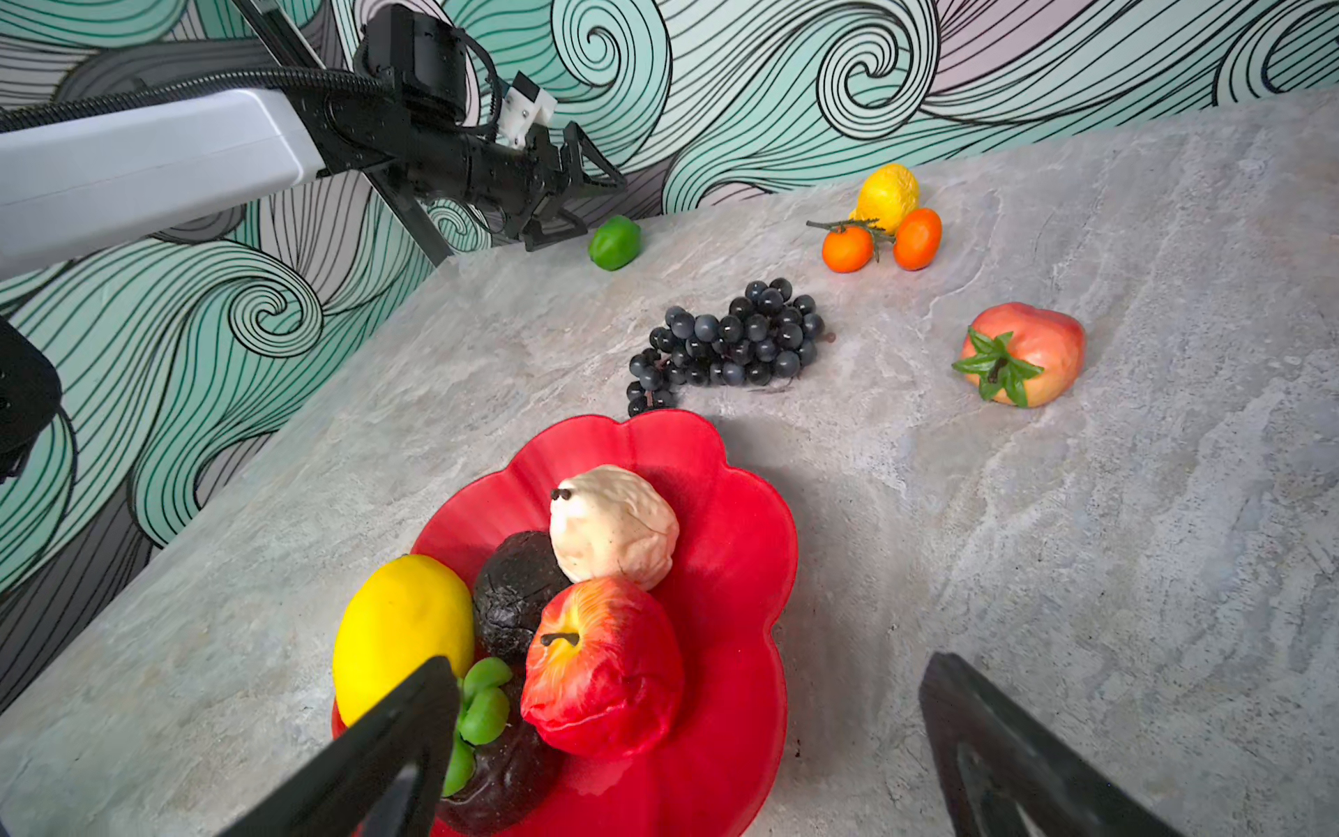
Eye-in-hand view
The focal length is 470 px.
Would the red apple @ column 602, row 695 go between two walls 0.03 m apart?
no
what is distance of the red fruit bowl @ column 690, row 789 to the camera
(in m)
0.187 m
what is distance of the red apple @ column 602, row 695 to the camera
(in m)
0.190 m
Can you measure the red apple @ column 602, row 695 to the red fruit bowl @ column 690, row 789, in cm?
4.9 cm
